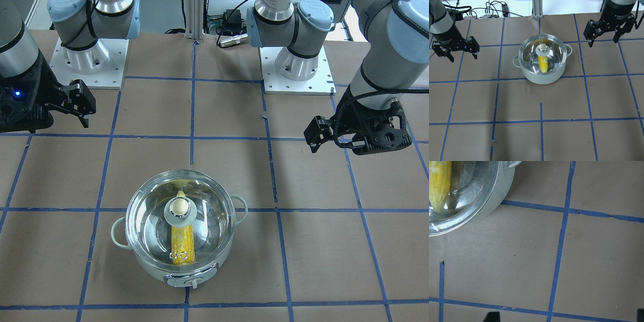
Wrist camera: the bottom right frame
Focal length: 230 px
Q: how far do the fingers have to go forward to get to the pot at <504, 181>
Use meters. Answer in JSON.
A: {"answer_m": 0.206}
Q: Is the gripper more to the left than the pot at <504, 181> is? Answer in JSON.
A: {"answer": false}
